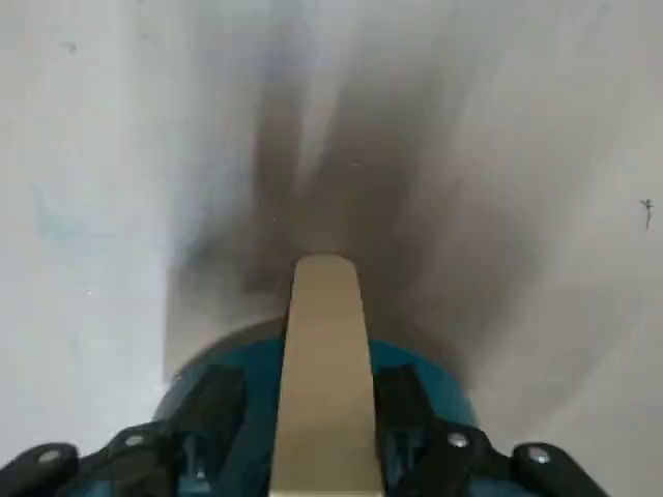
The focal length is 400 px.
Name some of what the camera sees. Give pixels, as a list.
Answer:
- tan handle (324, 353)

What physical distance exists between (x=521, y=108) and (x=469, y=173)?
0.036m

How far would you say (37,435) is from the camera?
280 mm

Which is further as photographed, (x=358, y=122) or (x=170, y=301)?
(x=170, y=301)

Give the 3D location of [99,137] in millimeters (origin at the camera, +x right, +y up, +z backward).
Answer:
(-102, 50, -173)

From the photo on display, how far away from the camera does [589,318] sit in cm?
26.1

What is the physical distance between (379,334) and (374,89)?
14.8cm

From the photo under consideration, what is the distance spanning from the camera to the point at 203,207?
0.195 metres

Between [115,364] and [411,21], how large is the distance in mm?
250

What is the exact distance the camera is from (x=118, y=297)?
0.723ft

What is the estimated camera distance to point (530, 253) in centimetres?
22.7

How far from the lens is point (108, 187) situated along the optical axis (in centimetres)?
18.5

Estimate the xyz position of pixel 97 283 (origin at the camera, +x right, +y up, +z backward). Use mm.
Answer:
(-127, -16, -214)

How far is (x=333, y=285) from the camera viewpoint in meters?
0.188

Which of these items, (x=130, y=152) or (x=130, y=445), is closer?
(x=130, y=445)

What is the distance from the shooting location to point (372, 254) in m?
0.219

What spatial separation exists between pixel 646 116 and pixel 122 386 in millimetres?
331

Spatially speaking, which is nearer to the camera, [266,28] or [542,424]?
[266,28]
